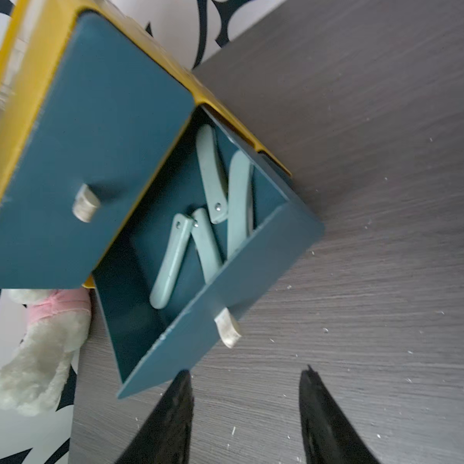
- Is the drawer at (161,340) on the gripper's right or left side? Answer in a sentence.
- Pretty sure it's left.
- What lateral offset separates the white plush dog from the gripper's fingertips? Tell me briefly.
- Looks like 31.7 cm left.
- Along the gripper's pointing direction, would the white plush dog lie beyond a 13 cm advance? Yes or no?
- Yes
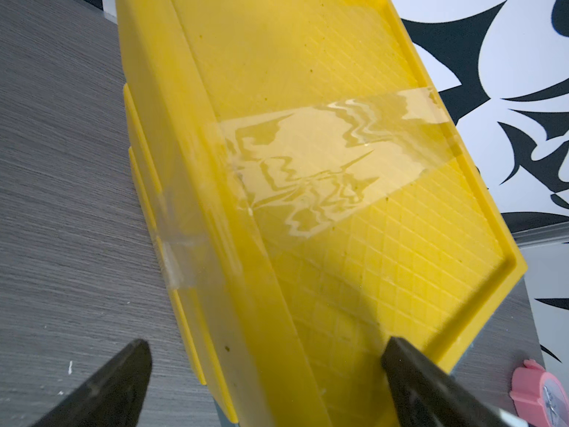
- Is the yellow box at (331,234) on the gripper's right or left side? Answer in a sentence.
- Pretty sure it's right.
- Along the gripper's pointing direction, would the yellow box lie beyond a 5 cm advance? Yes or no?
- No
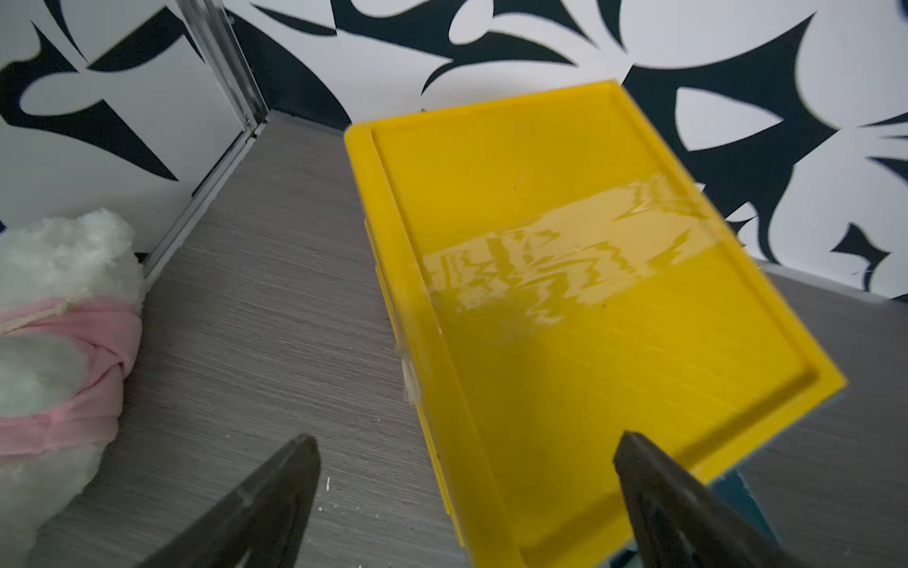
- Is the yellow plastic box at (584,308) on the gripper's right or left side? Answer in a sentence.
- Pretty sure it's right.
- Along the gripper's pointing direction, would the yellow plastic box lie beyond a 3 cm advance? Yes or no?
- Yes
